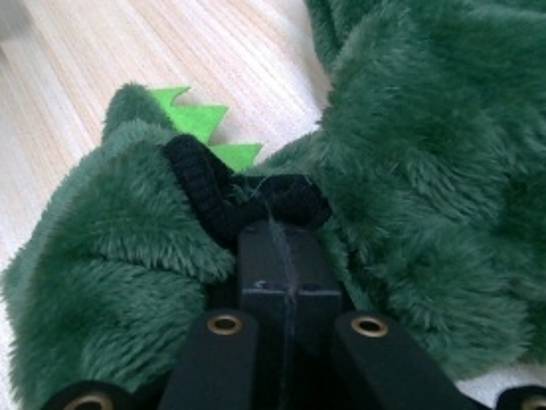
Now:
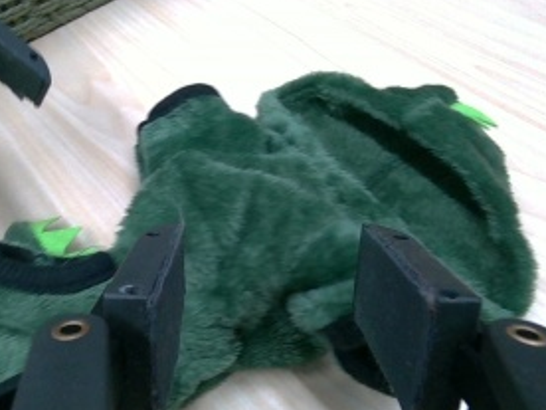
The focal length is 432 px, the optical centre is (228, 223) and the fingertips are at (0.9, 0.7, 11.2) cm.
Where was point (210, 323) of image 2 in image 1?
[498, 288]
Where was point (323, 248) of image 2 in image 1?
out of view
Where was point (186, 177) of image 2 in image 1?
[431, 30]
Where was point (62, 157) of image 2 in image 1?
[180, 3]
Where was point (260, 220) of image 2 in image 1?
out of view
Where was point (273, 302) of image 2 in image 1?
out of view
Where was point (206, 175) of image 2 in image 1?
[481, 25]
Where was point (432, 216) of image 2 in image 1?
out of view
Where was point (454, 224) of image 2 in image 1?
out of view
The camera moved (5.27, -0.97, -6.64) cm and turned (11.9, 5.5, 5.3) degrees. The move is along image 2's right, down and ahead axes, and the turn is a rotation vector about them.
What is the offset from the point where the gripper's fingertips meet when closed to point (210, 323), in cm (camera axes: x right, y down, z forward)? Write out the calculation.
In image 1: (498, 288)
Lens distortion: small
Corrected for the turn = (498, 288) rotated by (-11.9, -5.5, -5.3) degrees = (463, 354)
Shift in x = 463 - 210 = 253 px
Pixels from centre = 463 - 228 = 235 px
Depth = (focal length * move right - pixels from centre * move ahead) / shift = (432 * 5.27 - 235 * (-6.64)) / 253 = (2276.64 - (-1560.4)) / 253 = 3837.04 / 253 = 15.2 cm
Right of the camera = (x - centre x) * depth / focal length = (210 - 228) * 15.2 / 432 = -0.6 cm
Down from the camera = (y - centre y) * depth / focal length = (323 - 223) * 15.2 / 432 = 3.5 cm
From the fingertips = (right, down, depth) - fingertips = (-0.6, 3.5, 15.2) - (0.9, 0.7, 11.2) = (-1.5, 2.8, 4.0) cm
Would closing now pinch that exact spot? no
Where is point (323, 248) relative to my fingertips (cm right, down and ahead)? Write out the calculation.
In image 1: out of view, so can't triangulate
Depth by eye: about 13.8 cm
Right of the camera = (x - centre x) * depth / focal length = (323 - 228) * 13.8 / 432 = 3.0 cm
Down from the camera = (y - centre y) * depth / focal length = (248 - 223) * 13.8 / 432 = 0.8 cm
From the fingertips = (right, down, depth) - fingertips = (3.0, 0.8, 13.8) - (0.9, 0.7, 11.2) = (2.1, 0.1, 2.6) cm
Would closing now pinch that exact spot? no
